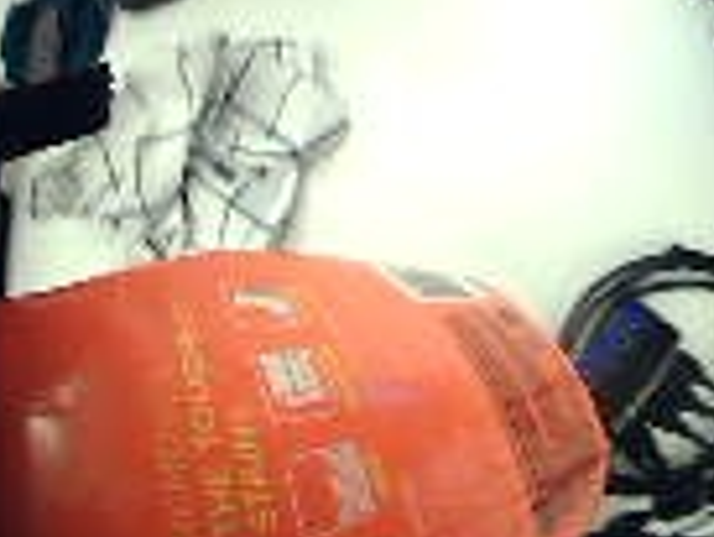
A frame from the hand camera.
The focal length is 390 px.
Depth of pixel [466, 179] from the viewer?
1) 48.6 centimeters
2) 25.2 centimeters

2) 25.2 centimeters

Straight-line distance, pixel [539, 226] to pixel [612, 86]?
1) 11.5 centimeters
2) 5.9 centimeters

1) 11.5 centimeters

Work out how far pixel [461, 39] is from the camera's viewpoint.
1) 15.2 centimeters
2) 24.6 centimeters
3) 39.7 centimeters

2) 24.6 centimeters

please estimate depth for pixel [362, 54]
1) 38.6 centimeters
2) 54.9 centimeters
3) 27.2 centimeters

3) 27.2 centimeters

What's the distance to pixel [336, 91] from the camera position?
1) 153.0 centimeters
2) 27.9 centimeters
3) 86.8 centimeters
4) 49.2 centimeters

2) 27.9 centimeters

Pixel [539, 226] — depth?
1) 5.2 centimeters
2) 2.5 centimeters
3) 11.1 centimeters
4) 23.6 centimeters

4) 23.6 centimeters

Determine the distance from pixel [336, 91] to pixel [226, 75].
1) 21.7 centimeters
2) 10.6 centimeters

2) 10.6 centimeters

